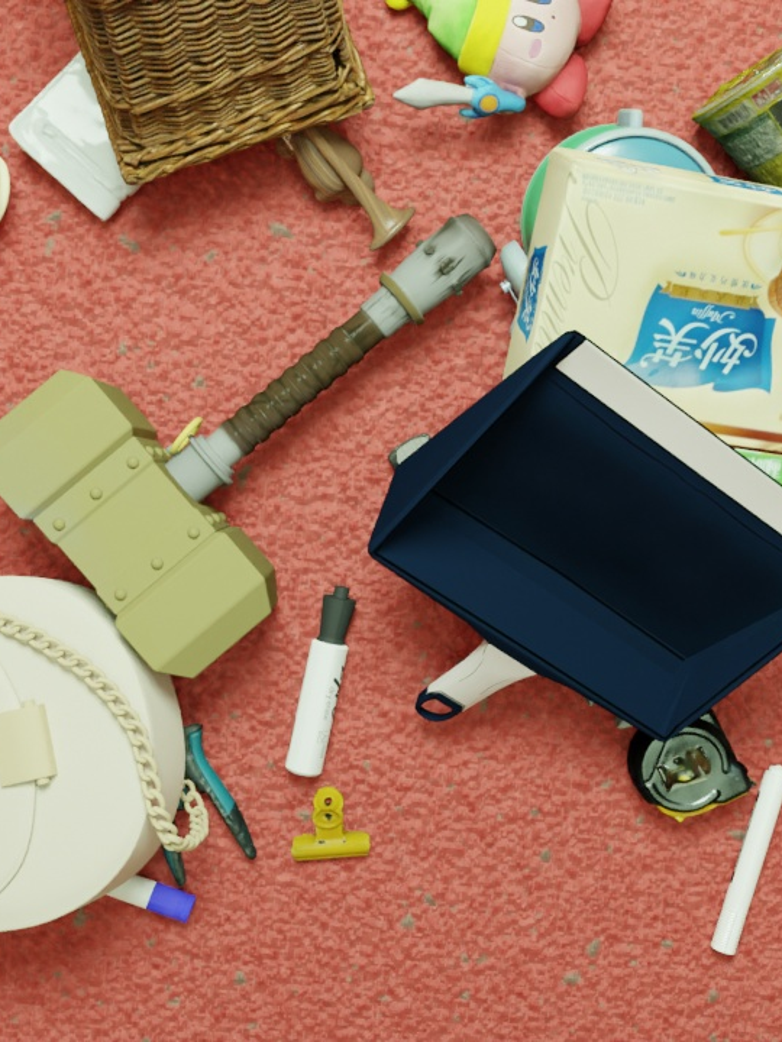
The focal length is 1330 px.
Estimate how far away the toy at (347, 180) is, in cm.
84.8
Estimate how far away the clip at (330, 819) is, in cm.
88.9
